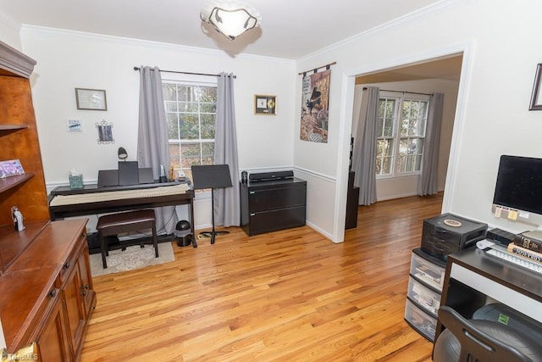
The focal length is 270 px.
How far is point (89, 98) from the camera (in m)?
3.174
